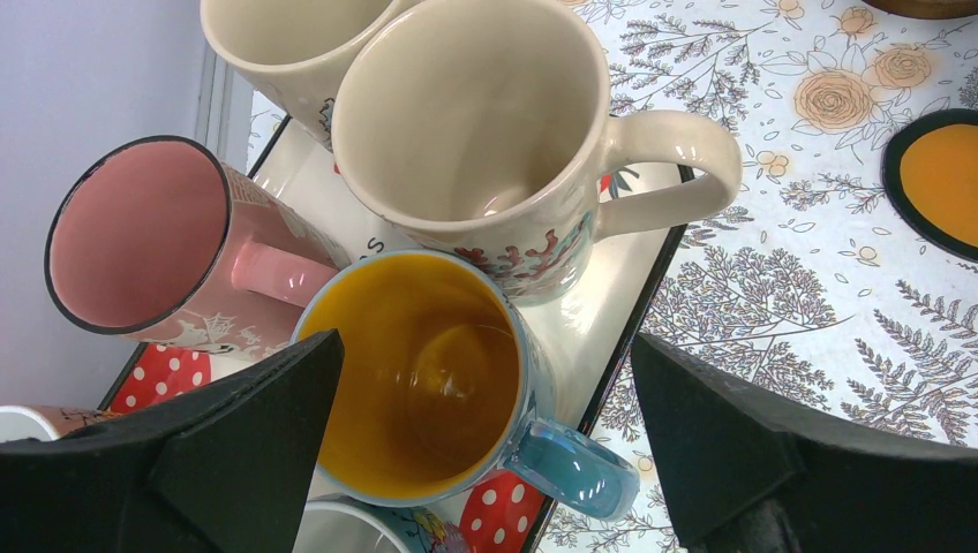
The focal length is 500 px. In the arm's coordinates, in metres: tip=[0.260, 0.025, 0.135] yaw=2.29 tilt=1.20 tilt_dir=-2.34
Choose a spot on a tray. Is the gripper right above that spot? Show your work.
Tray: pixel (585, 325)
Going straight down, the gripper lands at: (535, 388)
Error right in the image ≈ 0.028 m
Error up in the image ≈ 0.033 m
Image right, in the arm's axes = (cos(yaw), sin(yaw)) = (cos(2.29), sin(2.29)) = (-0.659, 0.752)
Image up, in the arm's axes = (-sin(yaw), cos(yaw)) = (-0.752, -0.659)
Move = error right × image right + error up × image up = 0.028 × (-0.659, 0.752) + 0.033 × (-0.752, -0.659) = (-0.043, -0.001) m
New position = tip + move = (0.260, 0.025) + (-0.043, -0.001) = (0.217, 0.024) m
Length of the move = √((-0.043)² + (-0.001)²) = 0.043 m
Lined up (within 0.02 m)? 0.043 ≥ 0.02, so no
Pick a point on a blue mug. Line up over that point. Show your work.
Blue mug: pixel (443, 403)
Going straight down, the gripper lands at: (535, 388)
Error right in the image ≈ -0.049 m
Error up in the image ≈ -0.008 m
Image right, in the arm's axes = (cos(yaw), sin(yaw)) = (cos(2.29), sin(2.29)) = (-0.659, 0.752)
Image up, in the arm's axes = (-sin(yaw), cos(yaw)) = (-0.752, -0.659)
Move = error right × image right + error up × image up = -0.049 × (-0.659, 0.752) + (-0.008) × (-0.752, -0.659) = (0.038, -0.032) m
New position = tip + move = (0.260, 0.025) + (0.038, -0.032) = (0.298, -0.007) m
Length of the move = √(0.038² + (-0.032)²) = 0.050 m
Lined up before the move (within 0.02 m)? 0.050 ≥ 0.02, so no
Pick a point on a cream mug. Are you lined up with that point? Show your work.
Cream mug: pixel (480, 141)
Going straight down, the gripper lands at: (535, 388)
Error right in the image ≈ -0.015 m
Error up in the image ≈ 0.110 m
Image right, in the arm's axes = (cos(yaw), sin(yaw)) = (cos(2.29), sin(2.29)) = (-0.659, 0.752)
Image up, in the arm's axes = (-sin(yaw), cos(yaw)) = (-0.752, -0.659)
Move = error right × image right + error up × image up = -0.015 × (-0.659, 0.752) + 0.110 × (-0.752, -0.659) = (-0.073, -0.084) m
New position = tip + move = (0.260, 0.025) + (-0.073, -0.084) = (0.187, -0.059) m
Length of the move = √((-0.073)² + (-0.084)²) = 0.111 m
Lined up (within 0.02 m)? 0.111 ≥ 0.02, so no
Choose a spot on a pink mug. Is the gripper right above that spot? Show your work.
Pink mug: pixel (174, 241)
Going straight down, the gripper lands at: (535, 388)
Error right in the image ≈ -0.163 m
Error up in the image ≈ 0.064 m
Image right, in the arm's axes = (cos(yaw), sin(yaw)) = (cos(2.29), sin(2.29)) = (-0.659, 0.752)
Image up, in the arm's axes = (-sin(yaw), cos(yaw)) = (-0.752, -0.659)
Move = error right × image right + error up × image up = -0.163 × (-0.659, 0.752) + 0.064 × (-0.752, -0.659) = (0.059, -0.165) m
New position = tip + move = (0.260, 0.025) + (0.059, -0.165) = (0.319, -0.140) m
Length of the move = √(0.059² + (-0.165)²) = 0.175 m
Lined up (within 0.02 m)? 0.175 ≥ 0.02, so no
